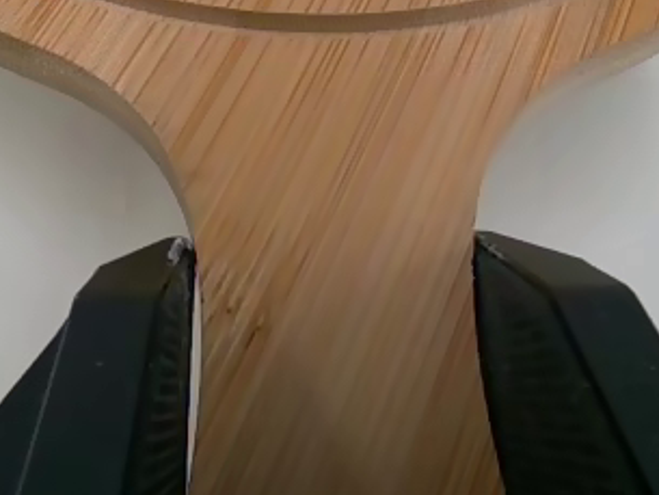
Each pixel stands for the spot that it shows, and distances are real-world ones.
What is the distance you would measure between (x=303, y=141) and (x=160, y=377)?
40 millimetres

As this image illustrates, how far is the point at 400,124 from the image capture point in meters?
0.104

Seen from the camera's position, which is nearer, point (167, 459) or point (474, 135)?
point (167, 459)

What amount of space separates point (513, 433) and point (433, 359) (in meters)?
0.012

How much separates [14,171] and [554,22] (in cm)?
11.2

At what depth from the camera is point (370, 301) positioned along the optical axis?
9.5cm

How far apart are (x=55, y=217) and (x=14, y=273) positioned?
1.4cm

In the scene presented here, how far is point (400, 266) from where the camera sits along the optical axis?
0.097 m

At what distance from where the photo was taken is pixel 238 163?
0.100 meters

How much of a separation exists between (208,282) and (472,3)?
5.2 centimetres

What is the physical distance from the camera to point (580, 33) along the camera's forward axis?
112mm

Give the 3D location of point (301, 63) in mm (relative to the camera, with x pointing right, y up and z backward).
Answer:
(-4, 23, -106)

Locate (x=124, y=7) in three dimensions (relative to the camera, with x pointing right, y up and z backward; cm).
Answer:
(-2.7, 3.1, -10.7)

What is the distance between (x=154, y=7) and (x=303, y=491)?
6.3 centimetres

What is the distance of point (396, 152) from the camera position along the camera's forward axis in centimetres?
10.2

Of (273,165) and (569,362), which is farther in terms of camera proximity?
(273,165)

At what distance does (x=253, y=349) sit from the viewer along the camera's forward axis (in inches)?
3.59

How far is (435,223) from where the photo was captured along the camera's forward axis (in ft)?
0.325

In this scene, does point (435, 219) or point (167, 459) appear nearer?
point (167, 459)

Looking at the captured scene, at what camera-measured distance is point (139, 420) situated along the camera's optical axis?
6.5cm

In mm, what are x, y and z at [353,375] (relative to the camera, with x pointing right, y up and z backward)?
(2, -13, -92)
